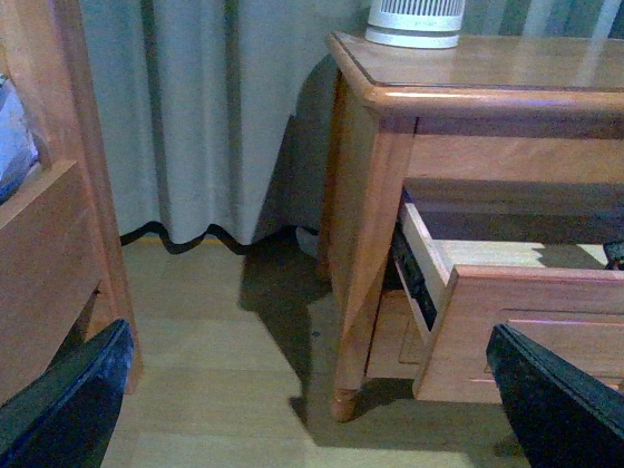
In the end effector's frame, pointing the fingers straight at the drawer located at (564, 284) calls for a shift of 7in right and 4in down.
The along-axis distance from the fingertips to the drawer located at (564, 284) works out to 6in.
